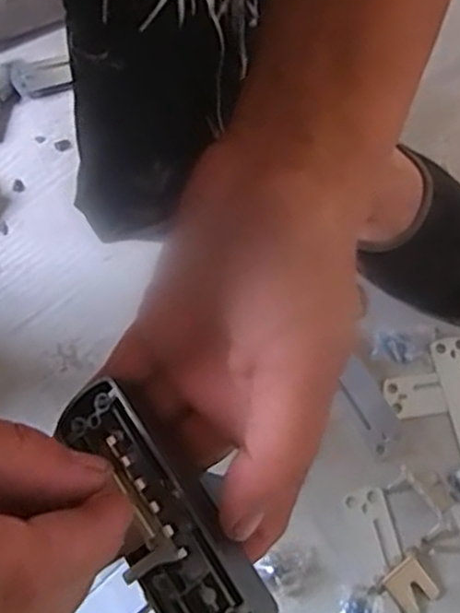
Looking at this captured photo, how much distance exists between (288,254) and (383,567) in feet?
0.93

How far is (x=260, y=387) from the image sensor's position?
210 mm

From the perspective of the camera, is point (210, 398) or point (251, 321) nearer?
point (251, 321)

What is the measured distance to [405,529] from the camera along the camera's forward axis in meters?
0.43

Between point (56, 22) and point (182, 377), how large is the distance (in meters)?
0.44

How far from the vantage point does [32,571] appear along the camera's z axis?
0.571 ft

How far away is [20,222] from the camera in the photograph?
539mm

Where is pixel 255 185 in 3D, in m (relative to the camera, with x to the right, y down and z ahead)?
(0.008, -0.036, 0.219)

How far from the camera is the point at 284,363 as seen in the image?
0.21 metres

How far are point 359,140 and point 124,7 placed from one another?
0.07 meters

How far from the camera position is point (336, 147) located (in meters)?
0.21

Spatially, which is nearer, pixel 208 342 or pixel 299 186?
pixel 299 186

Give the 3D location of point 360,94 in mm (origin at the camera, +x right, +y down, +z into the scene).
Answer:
(38, -62, 215)

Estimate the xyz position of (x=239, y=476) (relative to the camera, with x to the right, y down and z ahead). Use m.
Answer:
(0.003, 0.049, 0.215)

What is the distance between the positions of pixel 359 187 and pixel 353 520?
280 millimetres

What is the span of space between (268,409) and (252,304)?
0.099ft

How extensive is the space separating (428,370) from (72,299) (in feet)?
0.79

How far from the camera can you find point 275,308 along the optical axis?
0.682ft

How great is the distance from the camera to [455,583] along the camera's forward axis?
41.7 centimetres

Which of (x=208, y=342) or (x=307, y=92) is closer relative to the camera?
(x=307, y=92)

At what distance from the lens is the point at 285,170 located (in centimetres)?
21.5
